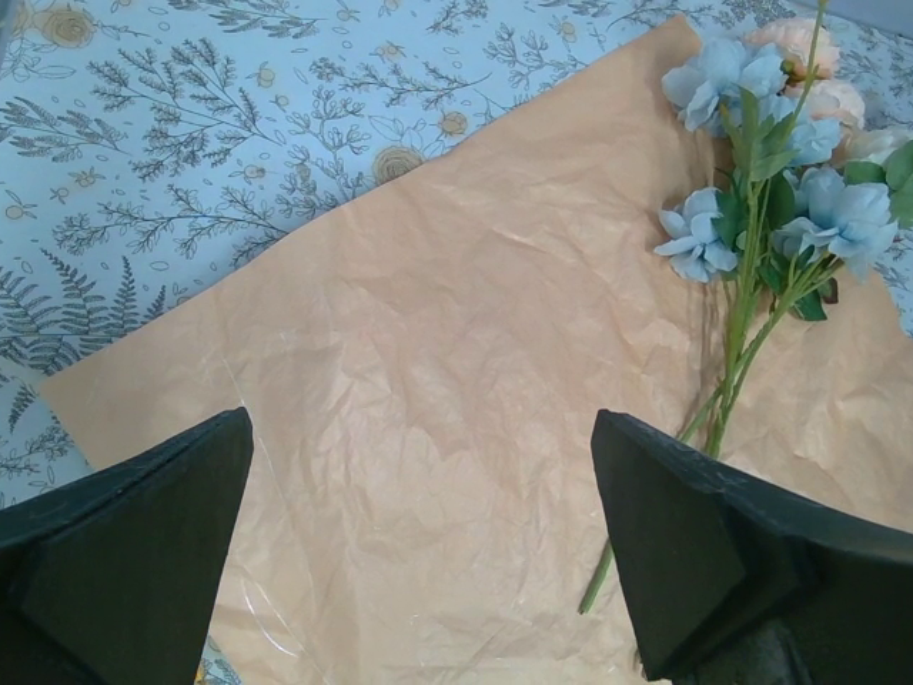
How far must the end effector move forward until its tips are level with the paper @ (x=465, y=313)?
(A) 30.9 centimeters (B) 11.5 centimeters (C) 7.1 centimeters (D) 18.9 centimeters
(D) 18.9 centimeters
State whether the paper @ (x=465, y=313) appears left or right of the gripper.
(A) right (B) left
(A) right
